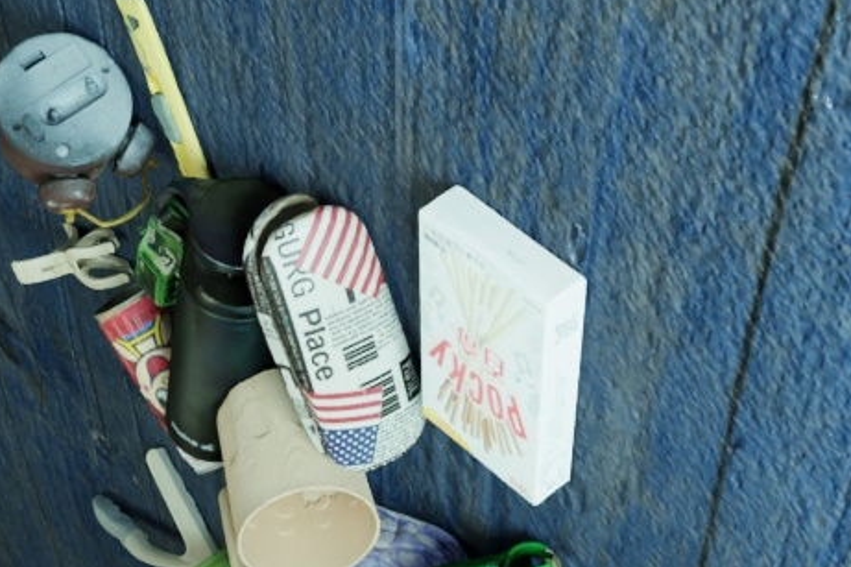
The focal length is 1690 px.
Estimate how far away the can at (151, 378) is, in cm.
117.2
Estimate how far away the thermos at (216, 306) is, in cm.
102.9
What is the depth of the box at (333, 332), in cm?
90.8
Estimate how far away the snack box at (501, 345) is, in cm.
82.1
